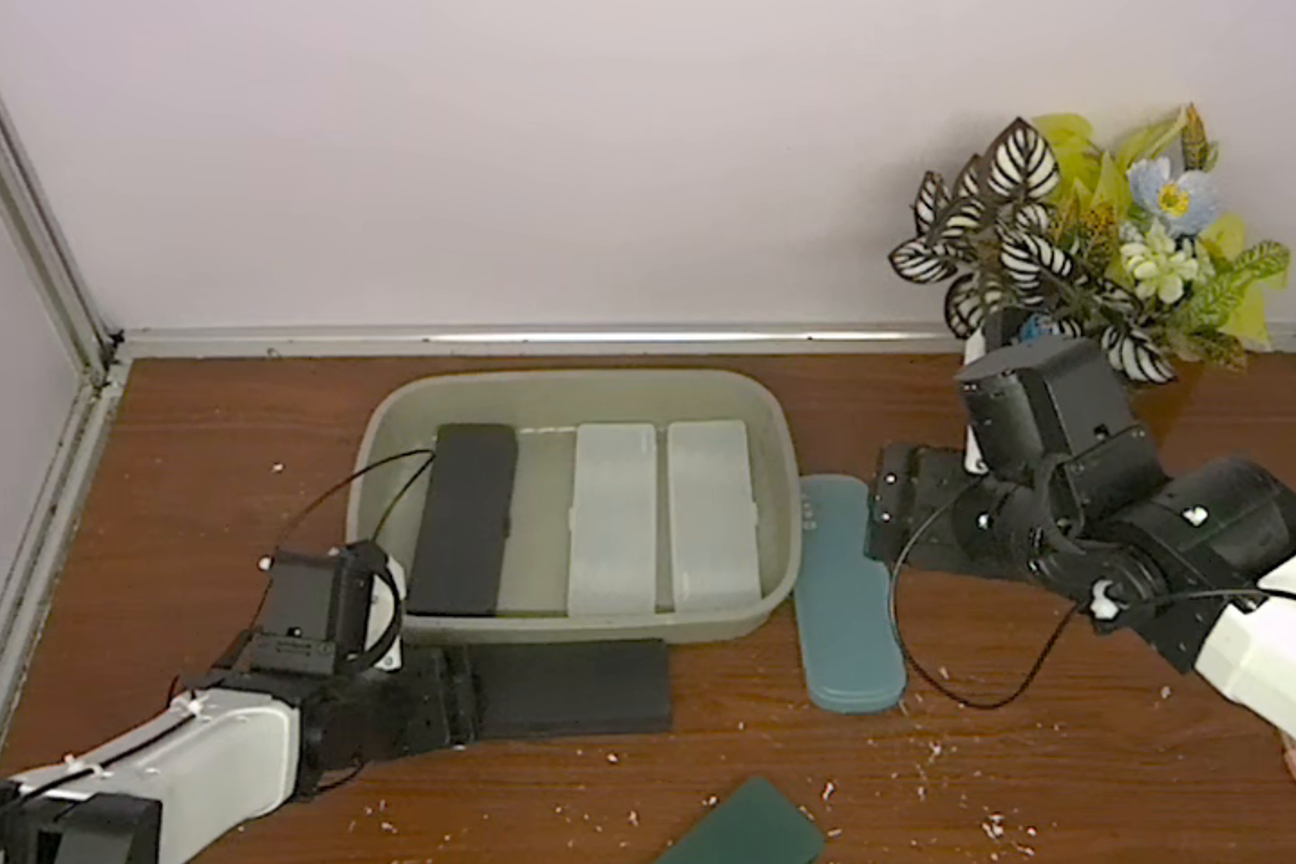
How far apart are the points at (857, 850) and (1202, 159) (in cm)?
60.4
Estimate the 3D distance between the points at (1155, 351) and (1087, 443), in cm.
34.9
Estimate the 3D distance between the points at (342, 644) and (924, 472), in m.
0.348
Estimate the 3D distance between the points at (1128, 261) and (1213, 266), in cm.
6.0
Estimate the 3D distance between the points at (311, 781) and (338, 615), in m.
0.106
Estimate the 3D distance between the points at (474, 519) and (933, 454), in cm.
48.8
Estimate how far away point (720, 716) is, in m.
0.988
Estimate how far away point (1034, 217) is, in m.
0.952
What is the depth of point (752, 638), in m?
1.022
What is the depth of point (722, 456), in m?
1.116
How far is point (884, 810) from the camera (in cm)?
94.2
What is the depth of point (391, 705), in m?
0.843
